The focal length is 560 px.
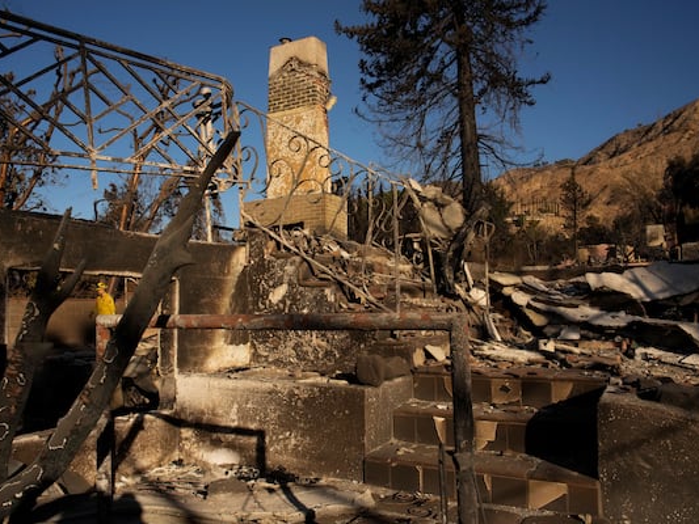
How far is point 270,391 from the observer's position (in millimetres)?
5568

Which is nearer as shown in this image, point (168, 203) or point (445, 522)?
point (445, 522)

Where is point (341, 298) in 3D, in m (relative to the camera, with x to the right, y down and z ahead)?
(-0.09, 0.43, 6.55)

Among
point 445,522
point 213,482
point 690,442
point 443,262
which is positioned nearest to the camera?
point 445,522

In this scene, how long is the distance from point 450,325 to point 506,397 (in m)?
3.13

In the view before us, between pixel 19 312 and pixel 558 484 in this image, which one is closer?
pixel 558 484

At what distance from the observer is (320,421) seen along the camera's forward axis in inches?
208

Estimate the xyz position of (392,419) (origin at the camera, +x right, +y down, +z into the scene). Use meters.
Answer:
(0.43, 1.56, 5.48)

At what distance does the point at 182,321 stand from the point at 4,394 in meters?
1.81

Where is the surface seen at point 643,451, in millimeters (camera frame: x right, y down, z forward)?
(2092, 1350, 3983)

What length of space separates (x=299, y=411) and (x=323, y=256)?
7.54 feet

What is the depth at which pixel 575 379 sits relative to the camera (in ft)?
17.1

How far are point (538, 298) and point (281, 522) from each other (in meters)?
5.51

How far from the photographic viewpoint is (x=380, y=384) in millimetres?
5235

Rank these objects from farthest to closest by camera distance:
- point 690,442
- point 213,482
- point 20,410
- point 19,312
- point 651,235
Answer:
1. point 651,235
2. point 19,312
3. point 213,482
4. point 690,442
5. point 20,410

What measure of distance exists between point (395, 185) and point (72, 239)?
3602 mm

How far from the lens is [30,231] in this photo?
5.00 meters

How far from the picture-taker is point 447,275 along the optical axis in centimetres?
826

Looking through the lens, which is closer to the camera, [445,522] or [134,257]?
[445,522]

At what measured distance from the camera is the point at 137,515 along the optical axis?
4486 millimetres

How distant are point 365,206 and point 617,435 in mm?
6974

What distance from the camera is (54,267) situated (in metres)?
1.56

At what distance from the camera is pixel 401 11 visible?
505 inches
